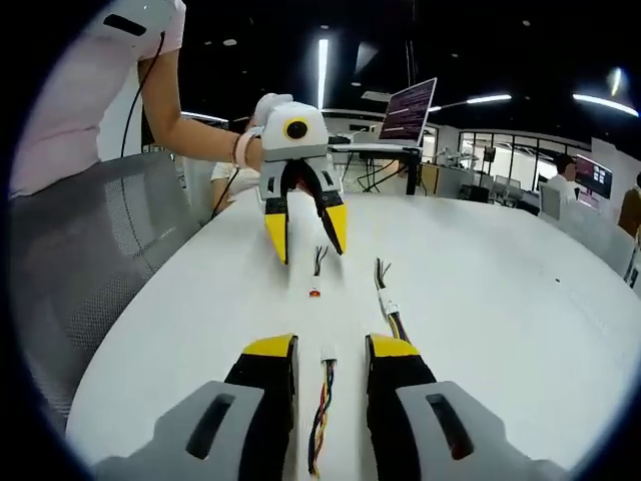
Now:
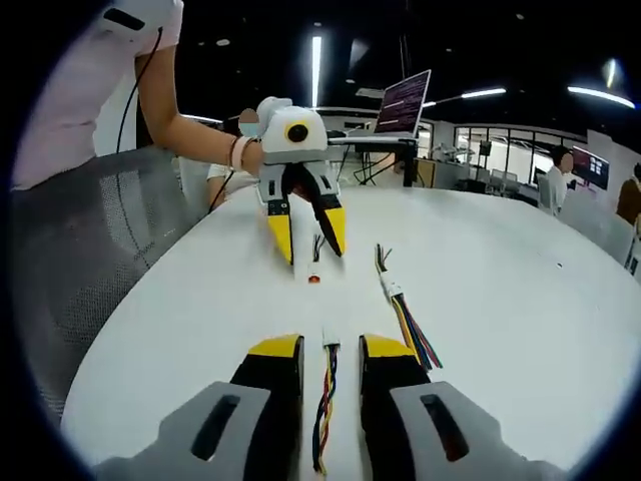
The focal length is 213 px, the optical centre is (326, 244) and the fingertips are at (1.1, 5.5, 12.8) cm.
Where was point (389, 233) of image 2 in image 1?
[390, 243]
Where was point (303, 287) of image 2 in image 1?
[303, 300]
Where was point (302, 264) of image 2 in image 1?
[302, 276]
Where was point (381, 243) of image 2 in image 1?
[381, 257]
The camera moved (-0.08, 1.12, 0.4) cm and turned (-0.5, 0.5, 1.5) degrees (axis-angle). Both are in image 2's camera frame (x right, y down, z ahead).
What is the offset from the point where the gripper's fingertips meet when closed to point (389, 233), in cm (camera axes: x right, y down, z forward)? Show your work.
Same point in image 1: (390, 243)
Lens distortion: small
Corrected for the turn = (390, 243) rotated by (0.5, -0.5, -1.5) degrees = (388, 239)
Parallax in y = 239 - 233 = 6 px, too small to triangulate
Depth ~ 28.1 cm
Right of the camera ~ 8.5 cm
Down from the camera ~ -1.5 cm
From the fingertips = (right, down, depth) - fingertips = (8.5, -1.5, 28.1) - (1.1, 5.5, 12.8) = (7.4, -7.0, 15.3) cm
Between the fingers? no
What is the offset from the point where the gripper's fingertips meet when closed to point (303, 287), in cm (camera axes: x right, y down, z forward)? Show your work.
Same point in image 1: (303, 300)
Lens distortion: too large to triangulate
Depth ~ 17.7 cm
Right of the camera = (x - centre x) * depth / focal length = (303 - 326) * 17.7 / 213 = -1.9 cm
Down from the camera = (y - centre y) * depth / focal length = (287 - 244) * 17.7 / 213 = 3.6 cm
From the fingertips = (right, down, depth) - fingertips = (-1.9, 3.6, 17.7) - (1.1, 5.5, 12.8) = (-3.0, -1.9, 4.9) cm
Between the fingers? no
